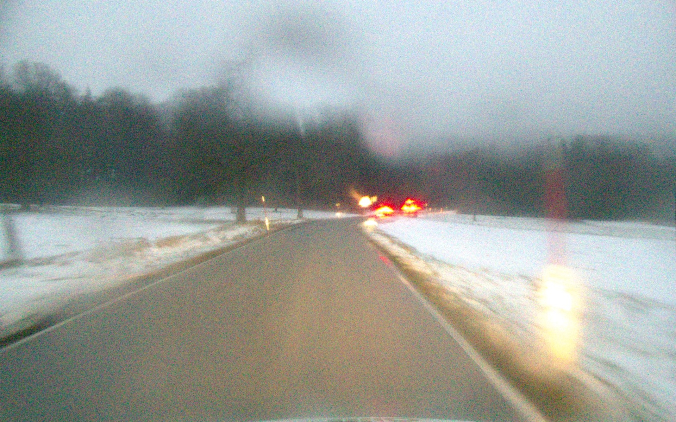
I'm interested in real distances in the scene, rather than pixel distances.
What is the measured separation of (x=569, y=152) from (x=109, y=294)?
804 cm

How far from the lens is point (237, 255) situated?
17.4 meters

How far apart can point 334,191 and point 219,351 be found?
1999 inches

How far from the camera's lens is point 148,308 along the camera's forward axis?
28.2ft

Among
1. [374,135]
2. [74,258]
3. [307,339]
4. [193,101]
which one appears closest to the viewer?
[307,339]

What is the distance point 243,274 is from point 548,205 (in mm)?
8130

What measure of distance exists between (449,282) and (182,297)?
597 centimetres

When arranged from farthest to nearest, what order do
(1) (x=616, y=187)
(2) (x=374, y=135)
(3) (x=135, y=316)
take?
(2) (x=374, y=135) > (3) (x=135, y=316) > (1) (x=616, y=187)

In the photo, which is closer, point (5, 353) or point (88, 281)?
point (5, 353)

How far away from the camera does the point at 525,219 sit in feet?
20.2

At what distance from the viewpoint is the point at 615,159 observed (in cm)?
604

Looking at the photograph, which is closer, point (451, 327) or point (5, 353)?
point (5, 353)

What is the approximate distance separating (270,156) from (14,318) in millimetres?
36953

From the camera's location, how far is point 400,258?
17.2m

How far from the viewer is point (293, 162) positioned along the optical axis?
76.1 meters

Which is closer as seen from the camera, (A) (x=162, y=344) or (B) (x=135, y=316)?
(A) (x=162, y=344)

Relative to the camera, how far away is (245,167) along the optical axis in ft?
149

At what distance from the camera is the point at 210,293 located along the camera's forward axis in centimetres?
995

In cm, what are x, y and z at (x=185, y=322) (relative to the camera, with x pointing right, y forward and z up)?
(-210, 751, -145)

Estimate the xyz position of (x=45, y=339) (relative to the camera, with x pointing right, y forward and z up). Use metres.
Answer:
(-3.48, 6.63, -1.47)

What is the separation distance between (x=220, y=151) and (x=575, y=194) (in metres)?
44.1

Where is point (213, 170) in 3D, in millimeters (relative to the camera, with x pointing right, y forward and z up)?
(-9480, 41356, 2590)

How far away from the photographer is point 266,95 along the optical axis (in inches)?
1666
